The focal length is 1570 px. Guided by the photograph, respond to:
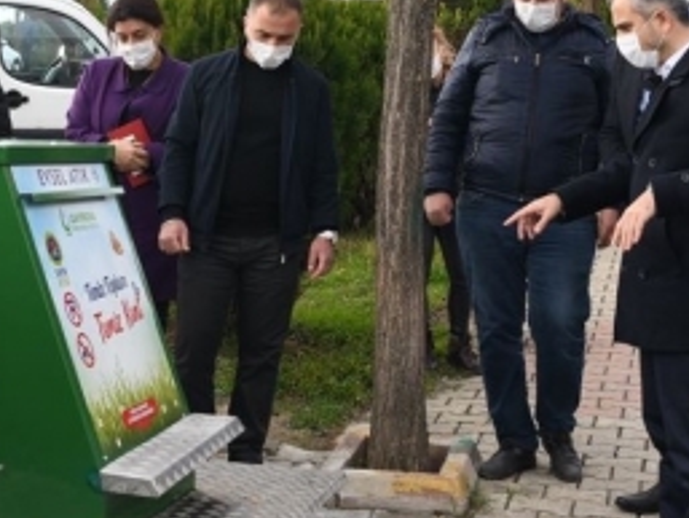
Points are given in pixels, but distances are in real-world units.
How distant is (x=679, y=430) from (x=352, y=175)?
8168mm

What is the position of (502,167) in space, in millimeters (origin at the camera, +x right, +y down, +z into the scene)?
(636, -366, 6333)

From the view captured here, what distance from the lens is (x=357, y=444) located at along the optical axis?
22.1 ft

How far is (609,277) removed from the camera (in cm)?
1255

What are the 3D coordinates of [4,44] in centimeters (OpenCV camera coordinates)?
(-316, -199, 1455)

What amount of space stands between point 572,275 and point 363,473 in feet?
3.83

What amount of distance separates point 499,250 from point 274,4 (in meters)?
1.41

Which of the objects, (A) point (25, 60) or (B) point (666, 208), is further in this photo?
(A) point (25, 60)

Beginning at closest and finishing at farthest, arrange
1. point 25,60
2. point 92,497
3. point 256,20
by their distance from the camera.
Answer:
point 92,497, point 256,20, point 25,60

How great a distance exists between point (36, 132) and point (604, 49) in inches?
334

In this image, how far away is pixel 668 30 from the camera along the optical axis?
4.96 meters

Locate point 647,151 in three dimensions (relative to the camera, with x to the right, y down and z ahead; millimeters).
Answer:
(966, -341, 5030)

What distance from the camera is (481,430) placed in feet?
24.9

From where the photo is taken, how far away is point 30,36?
14.7m

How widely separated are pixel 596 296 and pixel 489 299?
542 centimetres

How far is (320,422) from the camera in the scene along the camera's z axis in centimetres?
753

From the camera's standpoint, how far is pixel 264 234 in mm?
5970

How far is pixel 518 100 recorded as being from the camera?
6.32 meters

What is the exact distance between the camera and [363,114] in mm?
12548

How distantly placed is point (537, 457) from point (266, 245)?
1.73m

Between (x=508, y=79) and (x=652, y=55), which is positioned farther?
(x=508, y=79)

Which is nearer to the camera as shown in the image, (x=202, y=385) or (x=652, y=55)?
(x=652, y=55)

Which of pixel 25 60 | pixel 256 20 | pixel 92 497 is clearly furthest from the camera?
pixel 25 60
